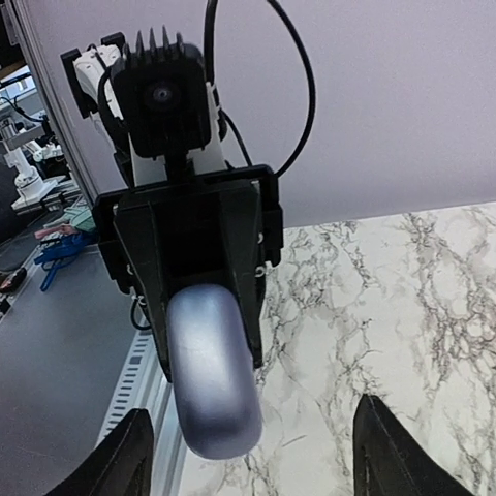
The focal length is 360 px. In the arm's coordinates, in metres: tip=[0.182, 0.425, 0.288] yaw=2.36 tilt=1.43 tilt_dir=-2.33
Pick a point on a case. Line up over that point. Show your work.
Case: at (213, 370)
Spot straight below the gripper: (243, 431)
Error right in the picture ≈ -0.006 m
Error up in the picture ≈ 0.016 m
Picture right, in the arm's axes = (cos(yaw), sin(yaw)) = (cos(2.36), sin(2.36)) = (-0.710, 0.704)
Picture up, in the arm's axes = (-sin(yaw), cos(yaw)) = (-0.704, -0.710)
Move = error right × picture right + error up × picture up = -0.006 × (-0.710, 0.704) + 0.016 × (-0.704, -0.710) = (-0.007, -0.016) m
Goal = tip + move = (0.182, 0.425) + (-0.007, -0.016) = (0.175, 0.409) m
Distance to move = √((-0.007)² + (-0.016)²) = 0.017 m
Lined up before moving (within 0.02 m)? 0.017 < 0.02, so yes
